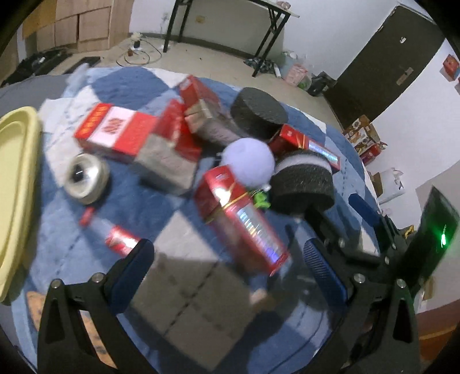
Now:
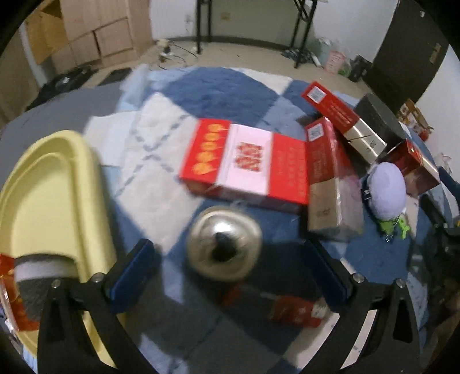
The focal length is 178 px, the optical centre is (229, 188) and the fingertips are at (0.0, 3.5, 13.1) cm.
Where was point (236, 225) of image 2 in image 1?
[87, 162]
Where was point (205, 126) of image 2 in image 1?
[98, 107]
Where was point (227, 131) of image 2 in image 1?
[107, 110]
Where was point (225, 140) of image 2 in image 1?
[104, 116]
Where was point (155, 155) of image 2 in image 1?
[72, 127]
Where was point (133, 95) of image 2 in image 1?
[73, 86]
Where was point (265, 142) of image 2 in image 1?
[128, 117]
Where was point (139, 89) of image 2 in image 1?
[78, 82]
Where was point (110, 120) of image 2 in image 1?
[55, 103]
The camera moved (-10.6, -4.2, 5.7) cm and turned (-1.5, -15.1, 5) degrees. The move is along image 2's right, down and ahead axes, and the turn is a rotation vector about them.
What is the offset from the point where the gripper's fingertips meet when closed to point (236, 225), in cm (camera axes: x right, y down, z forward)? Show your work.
Match in image 1: (87, 162)
Lens distortion: too large to triangulate
Depth ≈ 11.2 cm
Right of the camera = (x - centre x) × depth / focal length = (236 - 229) × 11.2 / 178 = 0.4 cm
Down from the camera = (y - centre y) × depth / focal length = (225 - 188) × 11.2 / 178 = 2.3 cm
From the fingertips = (right, down, depth) - fingertips = (0.4, 2.3, 11.2) - (0.0, 3.5, 13.1) = (0.4, -1.2, -1.9) cm
Would the fingertips close on that exact spot? maybe
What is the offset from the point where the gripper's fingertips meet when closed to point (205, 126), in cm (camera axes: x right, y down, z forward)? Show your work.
Match in image 1: (98, 107)
Lens distortion: too large to triangulate
Depth ≈ 14.0 cm
Right of the camera ≈ -1.9 cm
Down from the camera ≈ -5.1 cm
From the fingertips = (right, down, depth) - fingertips = (-1.9, -5.1, 14.0) - (0.0, 3.5, 13.1) = (-1.9, -8.6, 0.9) cm
Would the fingertips close on that exact spot? no
